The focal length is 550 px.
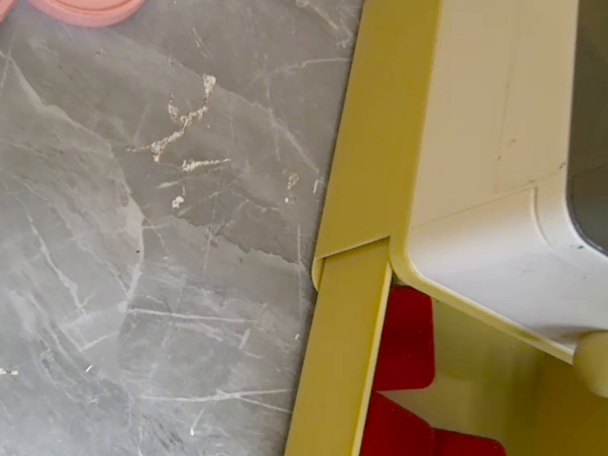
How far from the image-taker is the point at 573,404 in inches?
15.06

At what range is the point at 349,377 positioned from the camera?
0.264 metres

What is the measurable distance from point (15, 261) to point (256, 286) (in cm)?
12.6

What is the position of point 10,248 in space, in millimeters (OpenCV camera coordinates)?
(-132, 8, 225)

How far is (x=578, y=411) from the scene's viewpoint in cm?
37.9

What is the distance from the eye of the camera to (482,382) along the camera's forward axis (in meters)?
0.377

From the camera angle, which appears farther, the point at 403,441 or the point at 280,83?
the point at 280,83

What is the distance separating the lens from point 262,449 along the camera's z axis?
0.918 ft

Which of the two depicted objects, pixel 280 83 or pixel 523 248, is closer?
pixel 523 248

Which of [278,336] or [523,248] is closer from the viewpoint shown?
[523,248]

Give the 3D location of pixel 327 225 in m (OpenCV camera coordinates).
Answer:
(0.010, 0.000, 0.321)

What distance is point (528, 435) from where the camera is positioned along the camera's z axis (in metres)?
0.389

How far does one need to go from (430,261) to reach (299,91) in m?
0.141

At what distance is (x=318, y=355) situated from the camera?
28.8cm

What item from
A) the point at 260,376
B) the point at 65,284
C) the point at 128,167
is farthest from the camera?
the point at 260,376

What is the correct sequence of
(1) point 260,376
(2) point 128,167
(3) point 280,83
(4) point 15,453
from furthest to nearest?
(3) point 280,83
(1) point 260,376
(2) point 128,167
(4) point 15,453

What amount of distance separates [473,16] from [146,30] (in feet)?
0.529

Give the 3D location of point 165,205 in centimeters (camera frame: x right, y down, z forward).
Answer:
(-7.3, -1.0, 27.5)

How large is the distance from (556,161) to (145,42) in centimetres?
19.9

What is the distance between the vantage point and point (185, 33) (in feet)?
1.001

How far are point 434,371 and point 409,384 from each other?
0.017 meters

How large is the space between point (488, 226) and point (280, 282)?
117 millimetres

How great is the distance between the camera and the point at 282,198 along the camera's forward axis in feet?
1.052
